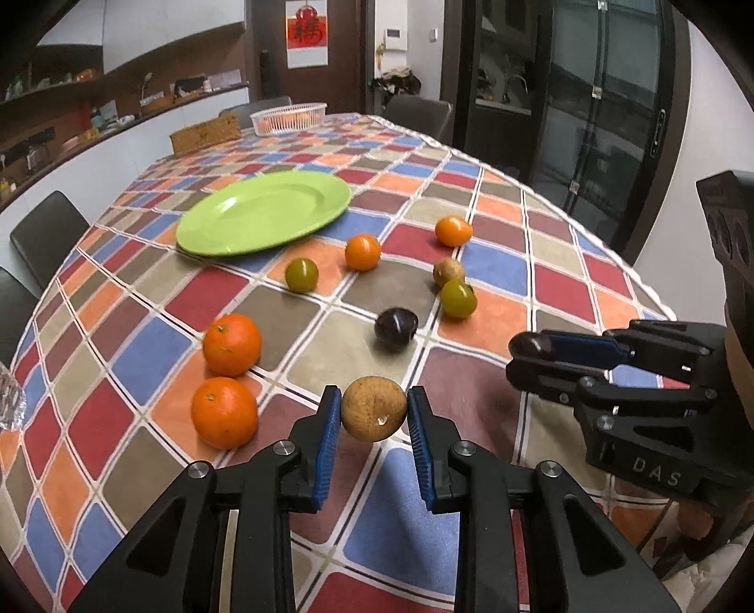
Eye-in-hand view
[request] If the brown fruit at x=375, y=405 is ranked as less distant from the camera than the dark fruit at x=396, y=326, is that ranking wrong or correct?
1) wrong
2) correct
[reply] 2
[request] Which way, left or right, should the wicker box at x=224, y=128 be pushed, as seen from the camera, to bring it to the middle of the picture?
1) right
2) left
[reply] 1
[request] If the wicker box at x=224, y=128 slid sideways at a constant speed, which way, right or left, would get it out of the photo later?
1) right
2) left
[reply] 1
